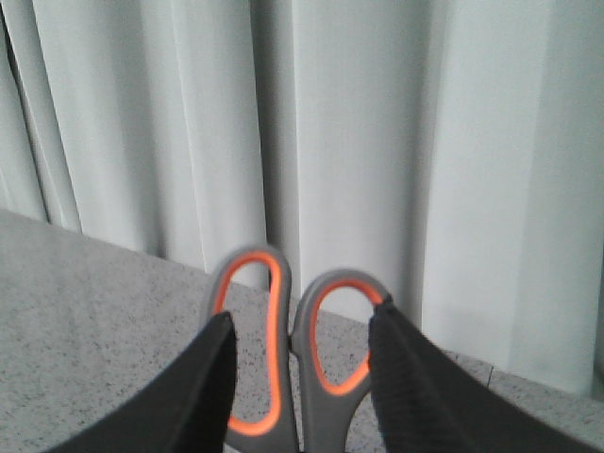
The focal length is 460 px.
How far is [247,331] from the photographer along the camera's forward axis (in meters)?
0.408

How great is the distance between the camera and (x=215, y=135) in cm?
41.7

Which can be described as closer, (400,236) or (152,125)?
(400,236)

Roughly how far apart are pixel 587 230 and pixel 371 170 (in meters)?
0.160

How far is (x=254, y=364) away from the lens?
0.370 metres

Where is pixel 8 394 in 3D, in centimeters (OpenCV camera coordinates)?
(-21.2, 12.7, 33.2)

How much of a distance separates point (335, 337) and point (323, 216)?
106mm

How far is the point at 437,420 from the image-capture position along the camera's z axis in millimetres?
67

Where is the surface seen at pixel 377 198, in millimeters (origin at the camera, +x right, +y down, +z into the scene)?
(61, -15, 392)

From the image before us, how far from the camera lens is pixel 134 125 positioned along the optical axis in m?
0.504

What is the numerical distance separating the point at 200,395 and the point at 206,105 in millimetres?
362

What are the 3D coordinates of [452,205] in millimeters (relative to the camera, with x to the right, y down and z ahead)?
(113, -9, 355)

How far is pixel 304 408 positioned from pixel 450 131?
23.8 cm

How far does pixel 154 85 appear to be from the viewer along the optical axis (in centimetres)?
49.7

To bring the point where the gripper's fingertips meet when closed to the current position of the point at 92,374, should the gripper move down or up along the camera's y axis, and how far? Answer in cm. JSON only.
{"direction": "down", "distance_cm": 8.8}

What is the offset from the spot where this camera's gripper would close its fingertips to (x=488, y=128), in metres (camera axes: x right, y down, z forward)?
(0.125, -0.092, 0.203)

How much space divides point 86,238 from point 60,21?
0.812 ft

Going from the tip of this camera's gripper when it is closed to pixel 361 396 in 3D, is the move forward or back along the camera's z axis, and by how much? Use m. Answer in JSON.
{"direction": "forward", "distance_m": 0.061}

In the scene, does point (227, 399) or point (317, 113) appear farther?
point (317, 113)

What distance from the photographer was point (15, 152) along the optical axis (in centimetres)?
59.1

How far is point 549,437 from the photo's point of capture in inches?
2.40

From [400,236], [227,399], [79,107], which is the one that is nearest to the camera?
[227,399]

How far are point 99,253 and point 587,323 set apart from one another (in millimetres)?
487

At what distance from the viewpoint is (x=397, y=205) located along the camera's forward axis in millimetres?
396

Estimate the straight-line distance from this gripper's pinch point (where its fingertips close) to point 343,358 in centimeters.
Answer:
27.7

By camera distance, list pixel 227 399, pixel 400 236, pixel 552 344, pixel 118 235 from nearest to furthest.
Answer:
pixel 227 399, pixel 552 344, pixel 400 236, pixel 118 235

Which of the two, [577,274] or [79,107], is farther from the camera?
[79,107]
